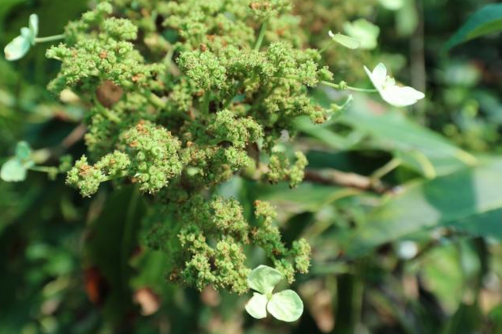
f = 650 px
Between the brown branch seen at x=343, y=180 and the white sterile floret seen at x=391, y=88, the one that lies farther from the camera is the brown branch.
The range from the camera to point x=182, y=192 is 21.8 cm.
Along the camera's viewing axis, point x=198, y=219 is 21.1 cm out.
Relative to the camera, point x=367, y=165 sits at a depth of 36.6 cm.
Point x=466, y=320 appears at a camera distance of 38.9 cm.
